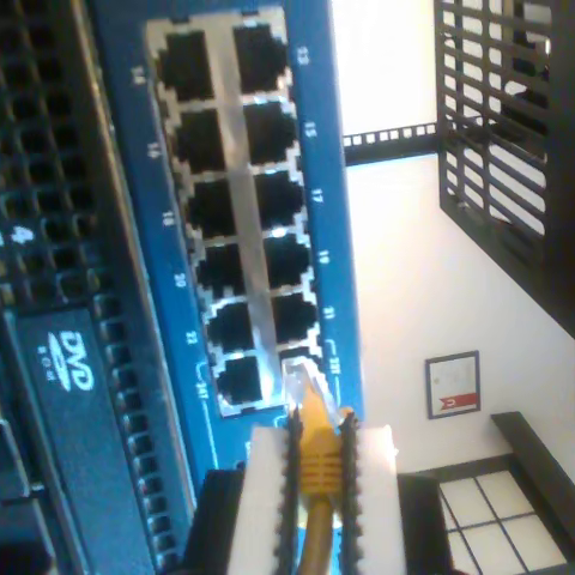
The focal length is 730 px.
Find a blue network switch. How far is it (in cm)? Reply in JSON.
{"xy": [322, 180], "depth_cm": 15.2}
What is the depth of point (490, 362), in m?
5.281
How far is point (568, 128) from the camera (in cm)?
37.8
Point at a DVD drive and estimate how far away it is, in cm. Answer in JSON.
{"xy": [58, 397], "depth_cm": 14.8}
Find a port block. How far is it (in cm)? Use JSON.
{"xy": [230, 282], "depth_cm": 15.8}
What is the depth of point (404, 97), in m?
2.981
